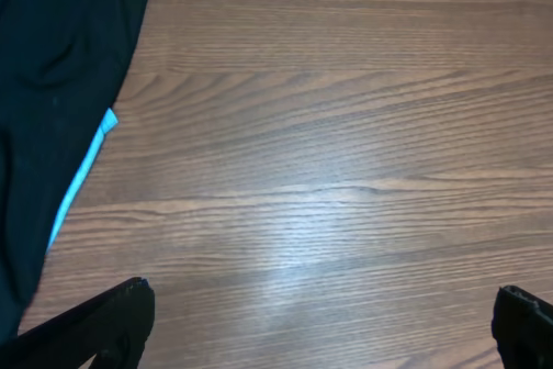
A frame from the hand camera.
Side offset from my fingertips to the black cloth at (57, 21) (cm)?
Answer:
I'd say 24.6 centimeters left.
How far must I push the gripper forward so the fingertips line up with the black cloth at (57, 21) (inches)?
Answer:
About 11.0 inches, forward only.
